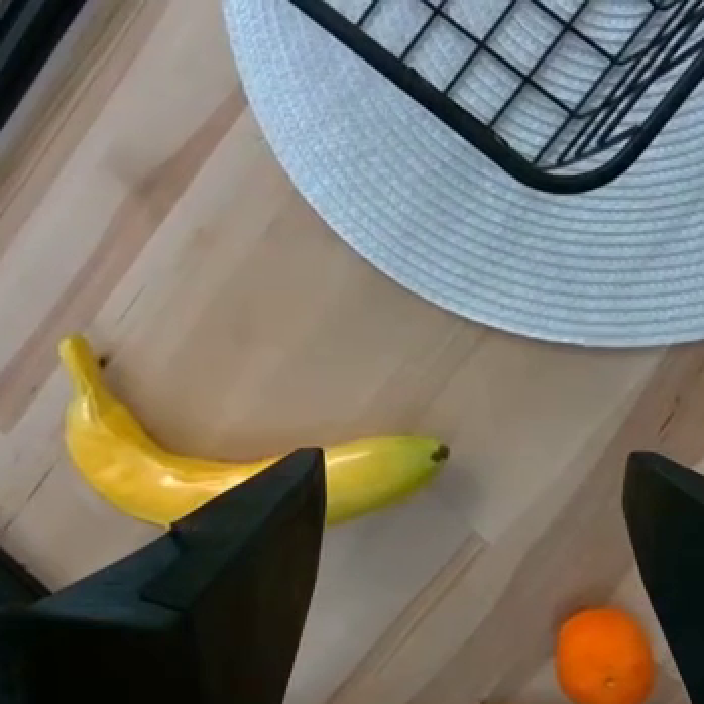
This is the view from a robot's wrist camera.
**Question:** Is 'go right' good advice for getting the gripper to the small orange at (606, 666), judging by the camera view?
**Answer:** Yes

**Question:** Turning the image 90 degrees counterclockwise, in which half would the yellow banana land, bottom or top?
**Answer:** Bottom

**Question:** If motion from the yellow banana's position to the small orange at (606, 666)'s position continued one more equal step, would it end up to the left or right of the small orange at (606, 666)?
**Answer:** Right

